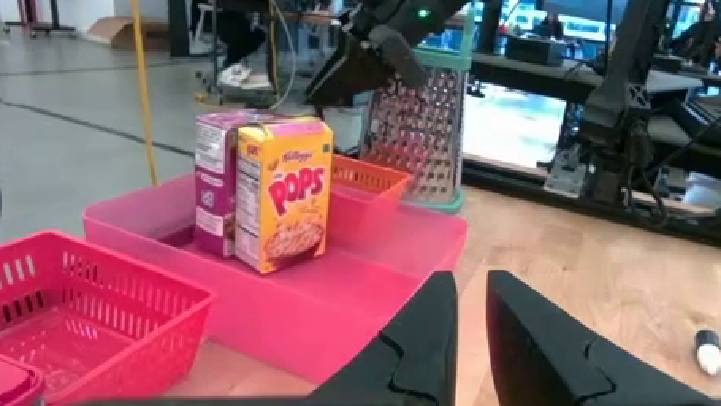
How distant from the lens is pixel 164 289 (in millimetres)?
340

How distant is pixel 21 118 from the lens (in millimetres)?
3658

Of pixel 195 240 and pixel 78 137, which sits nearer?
pixel 195 240

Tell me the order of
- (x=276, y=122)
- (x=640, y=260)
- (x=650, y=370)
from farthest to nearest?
(x=640, y=260) > (x=276, y=122) > (x=650, y=370)

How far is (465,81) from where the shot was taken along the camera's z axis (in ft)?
1.977

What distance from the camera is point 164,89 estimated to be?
15.953 feet

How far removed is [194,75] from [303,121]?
17.564 feet

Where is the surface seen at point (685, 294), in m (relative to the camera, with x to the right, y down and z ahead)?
(0.332, 0.093, 0.488)

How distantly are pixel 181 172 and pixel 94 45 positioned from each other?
159.80 inches

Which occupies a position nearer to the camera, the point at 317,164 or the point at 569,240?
the point at 317,164

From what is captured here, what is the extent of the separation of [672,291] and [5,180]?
118.27 inches

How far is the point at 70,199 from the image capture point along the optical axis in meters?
2.547

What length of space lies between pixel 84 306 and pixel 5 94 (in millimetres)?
4570

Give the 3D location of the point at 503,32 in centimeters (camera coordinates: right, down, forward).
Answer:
(36.6, -43.6, 127.3)

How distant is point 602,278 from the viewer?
0.503m

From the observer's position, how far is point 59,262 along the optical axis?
381mm

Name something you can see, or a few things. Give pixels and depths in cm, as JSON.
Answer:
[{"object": "metal grater", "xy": [419, 138], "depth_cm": 62.6}]

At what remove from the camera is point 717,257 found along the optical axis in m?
0.573
